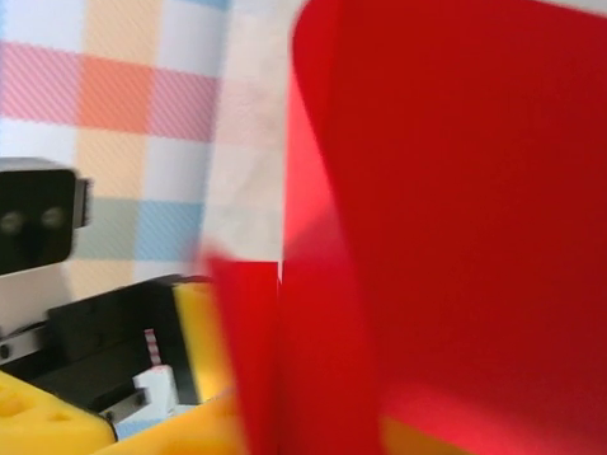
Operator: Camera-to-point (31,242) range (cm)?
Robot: In camera coordinates, point (31,242) has a depth of 19.0 centimetres.
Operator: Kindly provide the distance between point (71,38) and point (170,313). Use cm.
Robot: The segment joining point (71,38) and point (170,313) has a length of 47.4 centimetres.
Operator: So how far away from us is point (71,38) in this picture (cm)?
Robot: The photo places point (71,38) at a depth of 56.9 centimetres.
